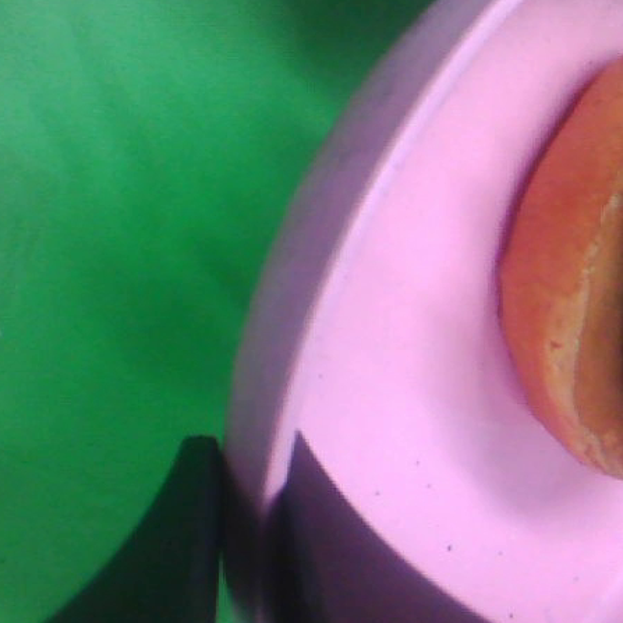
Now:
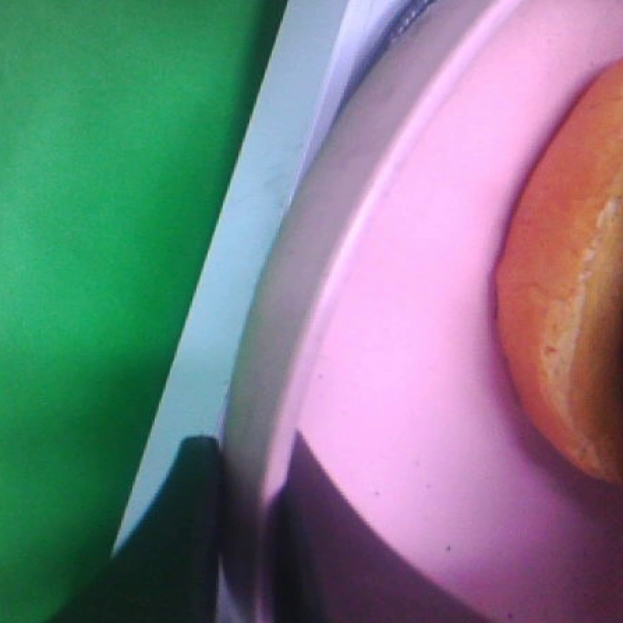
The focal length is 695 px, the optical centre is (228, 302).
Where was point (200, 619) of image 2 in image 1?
on the gripper
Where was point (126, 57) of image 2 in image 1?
hidden
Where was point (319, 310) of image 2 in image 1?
moved
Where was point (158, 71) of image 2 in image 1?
hidden
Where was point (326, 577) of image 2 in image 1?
on the gripper
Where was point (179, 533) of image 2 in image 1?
on the gripper
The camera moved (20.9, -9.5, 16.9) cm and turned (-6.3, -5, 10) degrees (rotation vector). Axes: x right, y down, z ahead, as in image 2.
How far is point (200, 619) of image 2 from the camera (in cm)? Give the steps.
Same point in image 1: it moves with the camera, so can't triangulate
Estimated depth ≈ 6.7 cm
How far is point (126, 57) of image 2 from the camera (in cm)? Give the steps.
Same point in image 1: hidden, so can't triangulate
Estimated depth ≈ 19.5 cm
